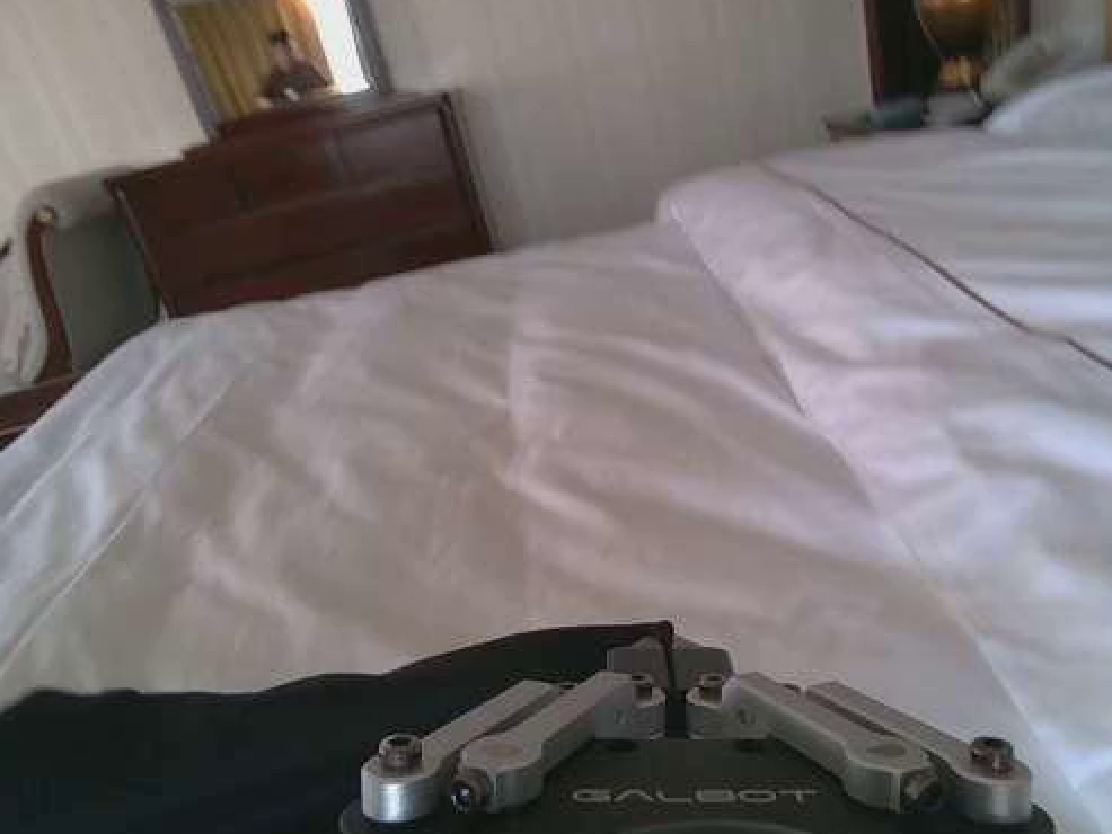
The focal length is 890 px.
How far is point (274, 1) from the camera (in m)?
3.00
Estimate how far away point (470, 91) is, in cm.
321.2
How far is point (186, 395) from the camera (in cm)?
115.3
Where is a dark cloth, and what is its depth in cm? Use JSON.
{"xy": [294, 82], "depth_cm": 311.1}
